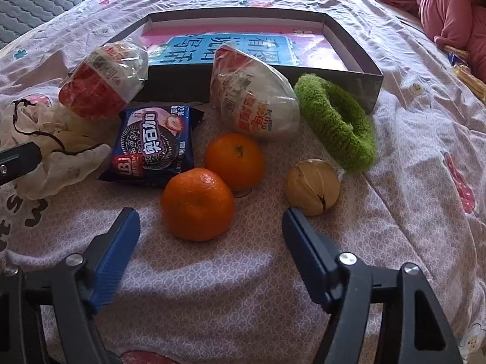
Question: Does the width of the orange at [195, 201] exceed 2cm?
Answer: Yes.

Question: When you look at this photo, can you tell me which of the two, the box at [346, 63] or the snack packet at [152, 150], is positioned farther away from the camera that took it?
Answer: The box.

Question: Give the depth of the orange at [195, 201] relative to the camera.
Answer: 11.6cm.

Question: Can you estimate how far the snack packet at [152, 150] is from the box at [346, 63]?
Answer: 23.3cm.

